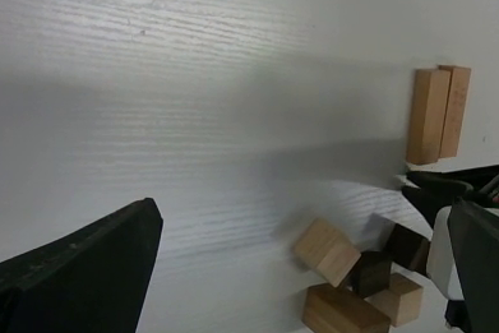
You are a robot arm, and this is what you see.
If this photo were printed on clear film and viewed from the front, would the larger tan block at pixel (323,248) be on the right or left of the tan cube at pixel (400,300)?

Left

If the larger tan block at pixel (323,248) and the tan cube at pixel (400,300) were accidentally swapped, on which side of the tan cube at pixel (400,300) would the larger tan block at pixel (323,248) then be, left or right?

Right

